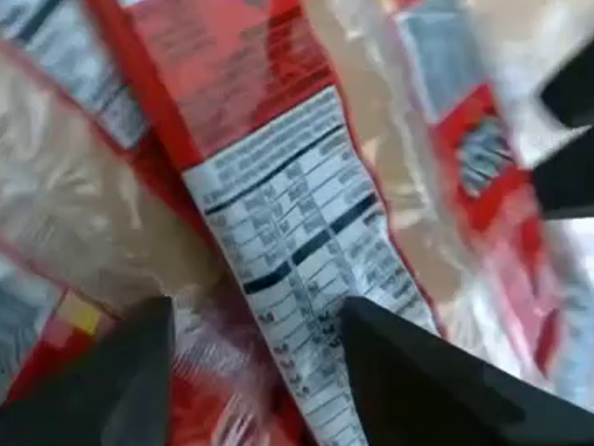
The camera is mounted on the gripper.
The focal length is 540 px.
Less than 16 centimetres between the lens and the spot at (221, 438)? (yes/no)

yes

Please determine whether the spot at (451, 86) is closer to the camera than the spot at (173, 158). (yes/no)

no

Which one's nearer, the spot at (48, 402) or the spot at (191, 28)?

spot at (48, 402)

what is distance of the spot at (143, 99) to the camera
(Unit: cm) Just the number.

8.9

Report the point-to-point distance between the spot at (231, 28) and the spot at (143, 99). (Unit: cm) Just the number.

2.1

